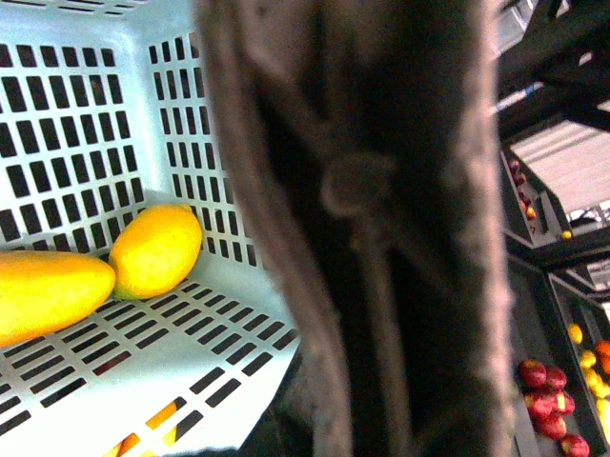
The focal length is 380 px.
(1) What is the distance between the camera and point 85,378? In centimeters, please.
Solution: 23.2 centimeters.
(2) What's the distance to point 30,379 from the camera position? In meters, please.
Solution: The camera is 0.227 meters from point 30,379.
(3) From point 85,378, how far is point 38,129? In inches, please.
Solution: Straight line: 6.6 inches.
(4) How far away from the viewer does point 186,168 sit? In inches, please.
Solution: That's 12.2 inches.
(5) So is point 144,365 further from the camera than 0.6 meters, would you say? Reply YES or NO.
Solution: NO.
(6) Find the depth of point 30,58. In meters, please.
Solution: Approximately 0.246 meters.
